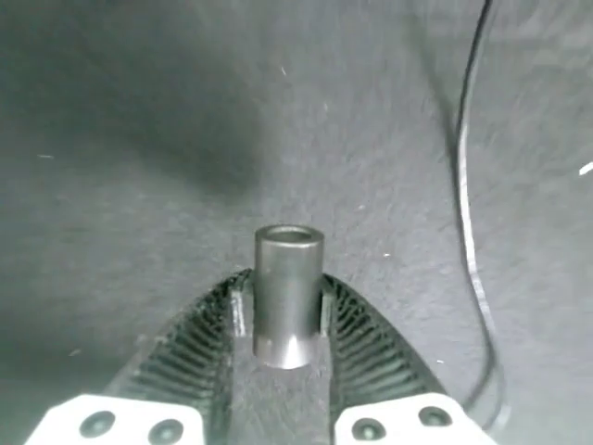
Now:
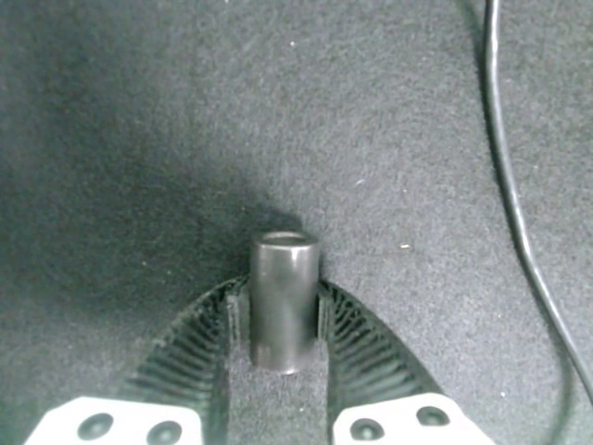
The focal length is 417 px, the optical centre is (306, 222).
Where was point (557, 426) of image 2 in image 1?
[478, 390]
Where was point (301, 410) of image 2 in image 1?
hidden
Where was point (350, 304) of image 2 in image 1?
on the gripper
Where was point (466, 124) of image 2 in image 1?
[441, 175]
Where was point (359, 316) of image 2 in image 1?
on the gripper
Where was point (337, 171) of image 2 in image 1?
[346, 197]
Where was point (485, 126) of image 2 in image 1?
[454, 178]
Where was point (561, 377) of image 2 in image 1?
[485, 356]
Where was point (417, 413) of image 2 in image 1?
on the gripper
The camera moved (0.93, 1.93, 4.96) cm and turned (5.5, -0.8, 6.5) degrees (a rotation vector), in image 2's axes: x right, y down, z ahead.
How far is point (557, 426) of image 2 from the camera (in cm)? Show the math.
In image 1: (478, 390)
Lens distortion: small
Corrected for the turn = (478, 390) rotated by (-5.5, 0.8, -6.5) degrees = (514, 417)
Disparity in x = 514 − 557 = -43 px
Pixels from centre = 514 − 306 = 208 px
Depth = (focal length × move right − pixels from centre × move ahead) ÷ disparity = (417 × 0.93 − 208 × 4.96) ÷ (-43) = (387.81 − 1031.68) ÷ (-43) = -643.87 ÷ (-43) = 15.0 cm
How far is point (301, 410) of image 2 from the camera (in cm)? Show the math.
In image 1: hidden, so can't triangulate
Depth ≈ 13.7 cm
